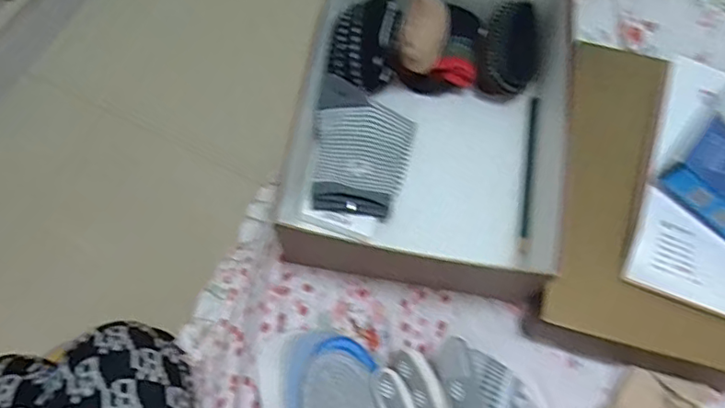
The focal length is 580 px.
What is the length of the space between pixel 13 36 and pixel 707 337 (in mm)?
1201

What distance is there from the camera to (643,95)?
21.56 inches

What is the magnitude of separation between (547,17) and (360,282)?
0.321m

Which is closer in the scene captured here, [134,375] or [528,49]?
[134,375]

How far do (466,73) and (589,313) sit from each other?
0.252m

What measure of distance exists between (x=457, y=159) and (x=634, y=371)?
23.9 centimetres

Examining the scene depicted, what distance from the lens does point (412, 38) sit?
1.754 feet

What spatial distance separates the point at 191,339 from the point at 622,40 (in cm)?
53.4

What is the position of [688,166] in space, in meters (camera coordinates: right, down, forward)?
(0.262, -0.030, 0.465)

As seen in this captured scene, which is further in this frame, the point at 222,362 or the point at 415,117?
the point at 415,117

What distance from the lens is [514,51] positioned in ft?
1.923

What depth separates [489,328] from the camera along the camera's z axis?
0.502 metres

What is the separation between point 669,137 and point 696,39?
164mm

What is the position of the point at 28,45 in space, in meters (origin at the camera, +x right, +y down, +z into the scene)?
(-0.649, -0.308, 1.120)

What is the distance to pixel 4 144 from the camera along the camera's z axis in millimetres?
1177

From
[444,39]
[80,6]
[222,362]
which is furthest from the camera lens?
[80,6]

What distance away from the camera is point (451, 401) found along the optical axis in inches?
16.67

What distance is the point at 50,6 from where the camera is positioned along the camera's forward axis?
113.0 cm

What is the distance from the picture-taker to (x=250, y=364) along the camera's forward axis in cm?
47.6

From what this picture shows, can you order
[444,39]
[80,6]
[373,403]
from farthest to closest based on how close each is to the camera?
1. [80,6]
2. [444,39]
3. [373,403]

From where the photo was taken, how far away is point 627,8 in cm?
61.6

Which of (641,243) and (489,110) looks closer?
(641,243)

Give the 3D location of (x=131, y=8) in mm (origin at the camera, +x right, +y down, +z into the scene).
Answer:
(-513, -433, 1280)
